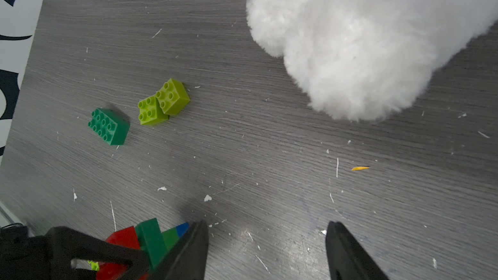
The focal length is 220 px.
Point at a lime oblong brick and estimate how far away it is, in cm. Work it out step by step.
Pixel: (171, 96)
Opposite edges: (162, 87), (183, 107)
Size in the image = √((183 - 162)² + (107 - 87)²) = 29 px
Actual size ≈ 3.7 cm
Distance = focal length × actual size / size in the image = 220 × 3.7 / 29 = 28.1 cm
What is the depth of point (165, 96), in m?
0.281
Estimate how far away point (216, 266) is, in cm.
24.0
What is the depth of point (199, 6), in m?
0.305
